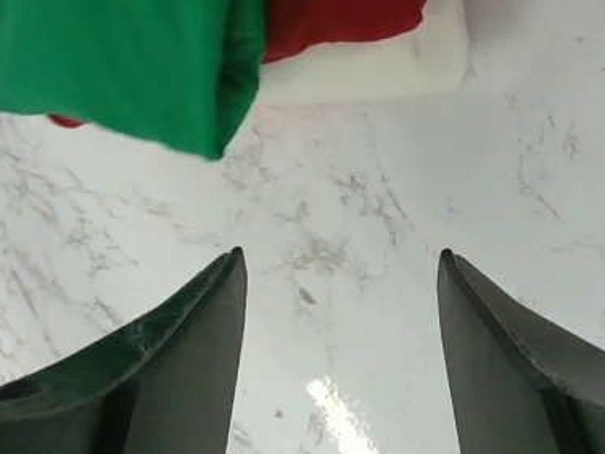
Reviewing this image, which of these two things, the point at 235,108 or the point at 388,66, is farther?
the point at 388,66

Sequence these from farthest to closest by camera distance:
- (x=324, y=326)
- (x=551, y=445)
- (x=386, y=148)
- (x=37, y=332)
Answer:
(x=37, y=332) → (x=324, y=326) → (x=386, y=148) → (x=551, y=445)

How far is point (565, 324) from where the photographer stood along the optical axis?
28.5cm

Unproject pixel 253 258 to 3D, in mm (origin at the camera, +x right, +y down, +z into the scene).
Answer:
(-29, 18, 381)

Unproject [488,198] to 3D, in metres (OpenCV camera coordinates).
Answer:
(0.089, -0.013, 0.294)

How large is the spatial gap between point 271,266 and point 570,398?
31.1 centimetres

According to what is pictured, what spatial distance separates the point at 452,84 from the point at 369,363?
167 mm

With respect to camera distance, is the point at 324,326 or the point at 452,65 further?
the point at 324,326

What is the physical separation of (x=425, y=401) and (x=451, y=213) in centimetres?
10.2

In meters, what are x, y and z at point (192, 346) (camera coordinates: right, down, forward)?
(-0.017, 0.019, 0.102)

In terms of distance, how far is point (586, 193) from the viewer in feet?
0.881

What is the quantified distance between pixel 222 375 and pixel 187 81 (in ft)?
0.354

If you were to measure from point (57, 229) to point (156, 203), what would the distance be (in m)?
0.109

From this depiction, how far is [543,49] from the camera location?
0.877ft

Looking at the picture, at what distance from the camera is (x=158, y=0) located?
0.198 m

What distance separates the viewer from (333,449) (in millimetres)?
373

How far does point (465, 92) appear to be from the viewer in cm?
29.1

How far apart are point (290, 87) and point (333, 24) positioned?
0.195ft

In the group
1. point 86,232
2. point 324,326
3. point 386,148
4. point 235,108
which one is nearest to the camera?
point 235,108

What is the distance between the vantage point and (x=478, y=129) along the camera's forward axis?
29.1 centimetres

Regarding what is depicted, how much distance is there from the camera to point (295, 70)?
0.264 meters

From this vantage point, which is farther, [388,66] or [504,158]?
[504,158]

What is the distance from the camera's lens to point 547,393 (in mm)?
71
